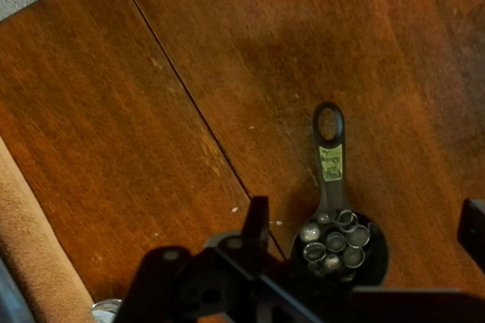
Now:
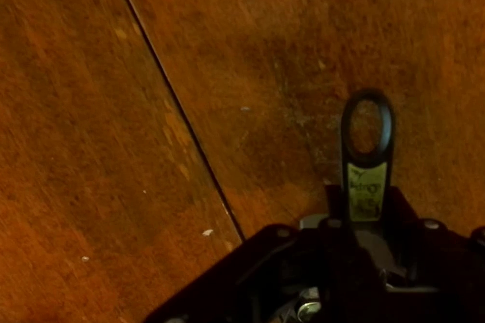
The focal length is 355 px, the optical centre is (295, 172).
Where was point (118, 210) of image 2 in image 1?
[176, 200]
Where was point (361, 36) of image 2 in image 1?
[320, 76]
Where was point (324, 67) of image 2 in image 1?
[298, 97]
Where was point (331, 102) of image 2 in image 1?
[305, 118]
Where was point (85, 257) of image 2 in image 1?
[156, 234]
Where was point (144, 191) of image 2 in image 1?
[191, 186]
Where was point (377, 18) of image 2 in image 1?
[328, 64]
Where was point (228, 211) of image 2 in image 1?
[247, 194]
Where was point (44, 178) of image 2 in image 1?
[128, 183]
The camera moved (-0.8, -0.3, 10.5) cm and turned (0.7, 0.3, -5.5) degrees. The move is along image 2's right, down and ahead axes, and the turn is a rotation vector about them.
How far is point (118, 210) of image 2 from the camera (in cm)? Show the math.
Same point in image 1: (176, 200)
Lens distortion: small
Without the rotation = (176, 200) rotated by (-0.7, -0.3, 5.5) degrees = (171, 193)
Disparity in x = 171 - 118 = 53 px
Pixels from centre = 171 - 295 = -124 px
Depth = (focal length * move right - pixels from centre * move ahead) / disparity = (355 * (-0.8) - (-124) * 10.5) / 53 = (-284 - (-1302)) / 53 = 1018 / 53 = 19.2 cm
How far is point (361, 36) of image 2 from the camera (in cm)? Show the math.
Same point in image 1: (320, 76)
Lens distortion: small
Without the rotation = (320, 76) rotated by (-0.7, -0.3, 5.5) degrees = (327, 83)
Disparity in y = 83 - 36 = 47 px
Pixels from centre = 83 - 172 = -89 px
Depth = (focal length * move down - pixels from centre * move ahead) / disparity = (355 * (-0.3) - (-89) * 10.5) / 47 = (-106.5 - (-934.5)) / 47 = 828 / 47 = 17.6 cm
